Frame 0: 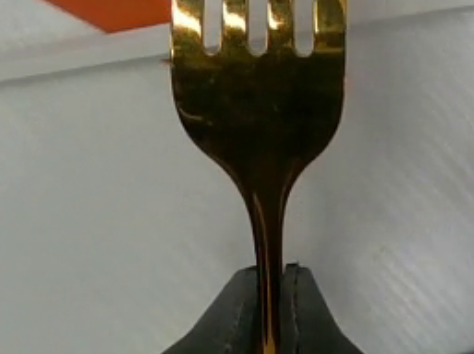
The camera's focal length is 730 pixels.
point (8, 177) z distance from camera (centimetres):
18
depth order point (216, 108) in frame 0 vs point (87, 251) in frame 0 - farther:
point (87, 251) in frame 0
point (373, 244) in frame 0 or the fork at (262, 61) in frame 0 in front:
fork at (262, 61) in frame 0
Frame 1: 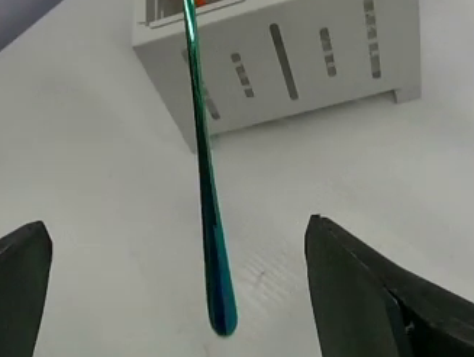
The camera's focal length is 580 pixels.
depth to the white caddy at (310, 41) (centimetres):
39
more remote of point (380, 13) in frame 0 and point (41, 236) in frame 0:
point (41, 236) in frame 0
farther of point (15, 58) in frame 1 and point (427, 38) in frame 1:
point (15, 58) in frame 1
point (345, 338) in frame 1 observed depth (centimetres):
12
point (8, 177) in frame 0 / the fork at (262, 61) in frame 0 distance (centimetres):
9
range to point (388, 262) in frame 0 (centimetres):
16
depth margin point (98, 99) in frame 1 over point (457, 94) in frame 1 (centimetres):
10
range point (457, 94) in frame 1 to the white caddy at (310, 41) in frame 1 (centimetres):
13
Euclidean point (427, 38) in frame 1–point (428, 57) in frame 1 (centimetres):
2
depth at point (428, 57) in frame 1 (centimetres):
47
